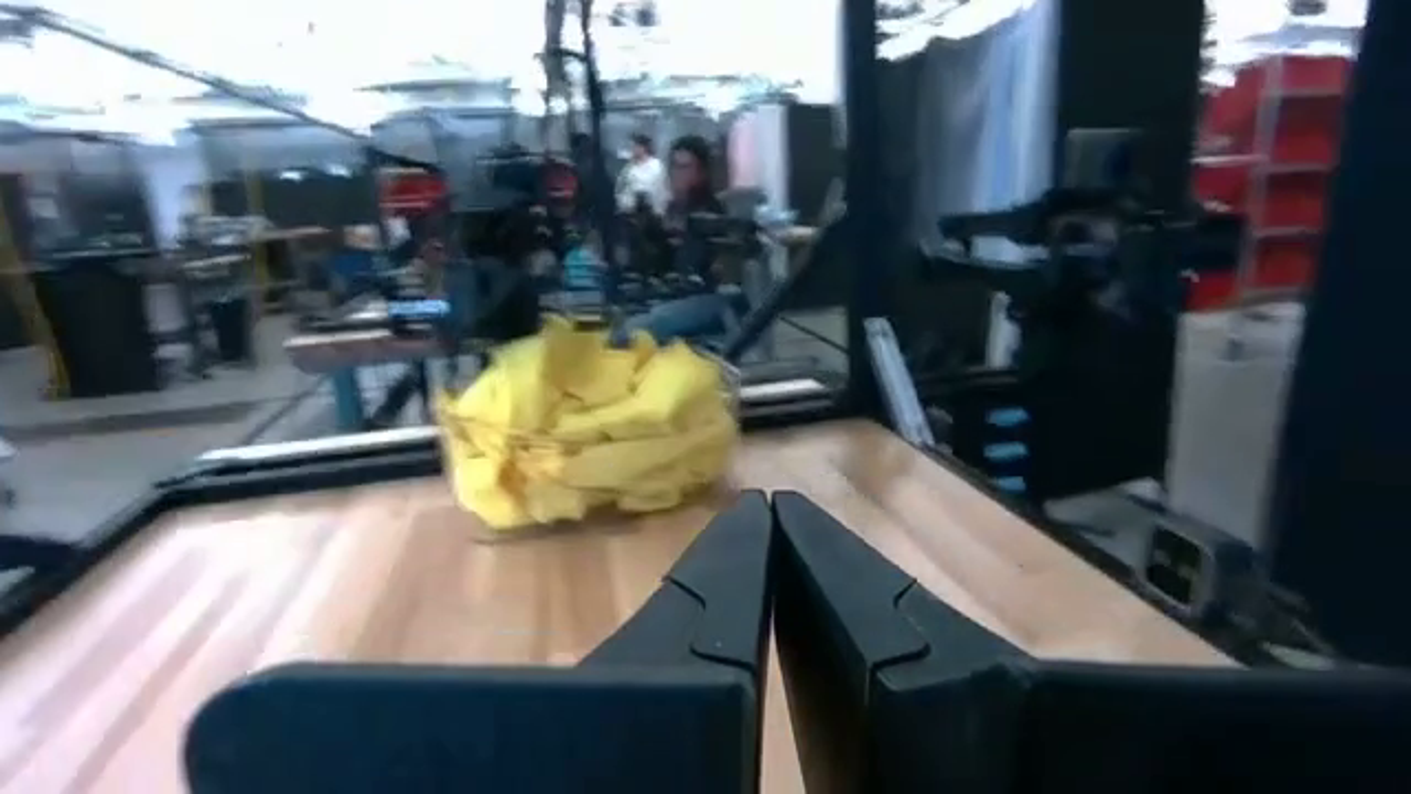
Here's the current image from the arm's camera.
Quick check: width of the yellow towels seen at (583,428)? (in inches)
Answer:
I'd put it at 6.2in.
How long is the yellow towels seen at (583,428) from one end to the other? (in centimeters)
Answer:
I'd put the yellow towels seen at (583,428) at 25.5cm.
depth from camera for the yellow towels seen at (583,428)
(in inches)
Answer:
About 22.2in.
